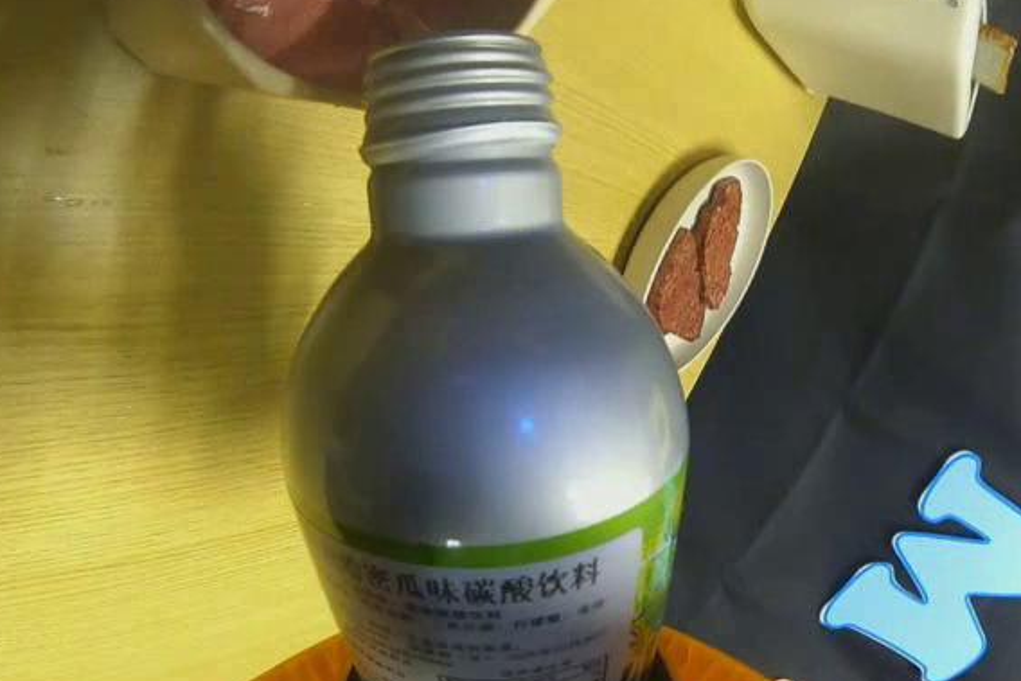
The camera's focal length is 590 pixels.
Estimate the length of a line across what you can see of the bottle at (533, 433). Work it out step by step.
Actual size ≈ 5.7 cm
Endpoints: (288, 406), (685, 450)
Size in the image = √((685 − 288)² + (450 − 406)²) = 399 px
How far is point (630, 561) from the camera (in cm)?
8.1
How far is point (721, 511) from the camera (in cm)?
71.6
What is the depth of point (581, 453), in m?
0.072
